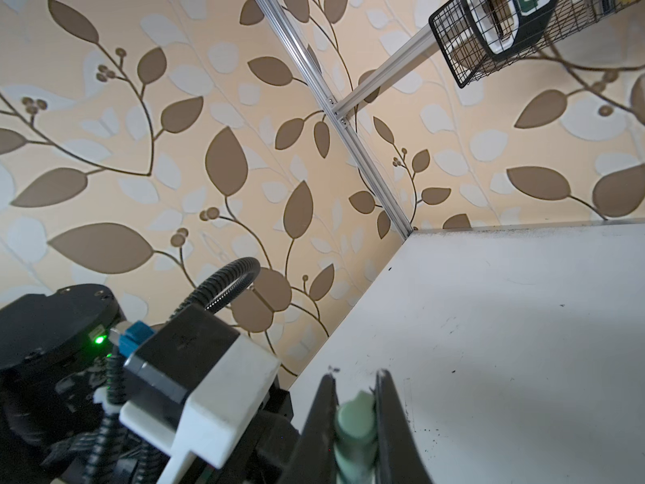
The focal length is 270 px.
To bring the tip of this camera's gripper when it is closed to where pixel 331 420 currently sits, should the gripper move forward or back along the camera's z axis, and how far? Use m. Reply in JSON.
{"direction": "back", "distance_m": 0.022}

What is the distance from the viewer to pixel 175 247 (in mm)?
644

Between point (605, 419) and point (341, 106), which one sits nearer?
point (605, 419)

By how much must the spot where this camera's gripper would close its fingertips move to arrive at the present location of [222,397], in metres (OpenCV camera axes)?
(-0.044, 0.001, 0.004)

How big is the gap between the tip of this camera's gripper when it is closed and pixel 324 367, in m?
0.591

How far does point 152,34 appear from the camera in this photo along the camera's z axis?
24.62 inches

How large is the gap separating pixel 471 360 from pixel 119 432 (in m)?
0.441

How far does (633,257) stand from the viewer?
13.75 inches

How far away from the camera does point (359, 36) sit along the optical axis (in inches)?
23.40

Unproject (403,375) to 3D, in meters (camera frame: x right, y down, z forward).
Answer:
(0.148, 0.223, 0.477)

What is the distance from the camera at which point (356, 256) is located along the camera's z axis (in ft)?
2.776

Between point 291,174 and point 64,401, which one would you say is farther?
point 291,174

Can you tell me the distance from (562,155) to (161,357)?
24.06 inches

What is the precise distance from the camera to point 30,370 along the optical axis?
0.140 m

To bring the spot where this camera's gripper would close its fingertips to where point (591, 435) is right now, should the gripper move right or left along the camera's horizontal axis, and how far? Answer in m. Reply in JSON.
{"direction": "right", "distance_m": 0.275}

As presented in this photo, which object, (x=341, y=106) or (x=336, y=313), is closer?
(x=341, y=106)

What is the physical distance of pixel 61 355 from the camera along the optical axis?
0.145m

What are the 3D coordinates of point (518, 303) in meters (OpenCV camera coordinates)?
(0.330, 0.098, 0.423)

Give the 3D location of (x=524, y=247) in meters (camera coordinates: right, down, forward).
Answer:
(0.407, 0.010, 0.502)

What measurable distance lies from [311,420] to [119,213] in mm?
676

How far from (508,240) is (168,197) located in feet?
2.456

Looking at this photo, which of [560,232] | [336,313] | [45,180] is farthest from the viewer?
[336,313]

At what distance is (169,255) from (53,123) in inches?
11.69

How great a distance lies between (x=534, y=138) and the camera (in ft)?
1.473

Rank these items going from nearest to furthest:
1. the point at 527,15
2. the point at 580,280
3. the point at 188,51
the point at 527,15, the point at 580,280, the point at 188,51

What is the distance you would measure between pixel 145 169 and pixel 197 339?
631 mm

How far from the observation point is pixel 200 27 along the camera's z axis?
2.180 feet
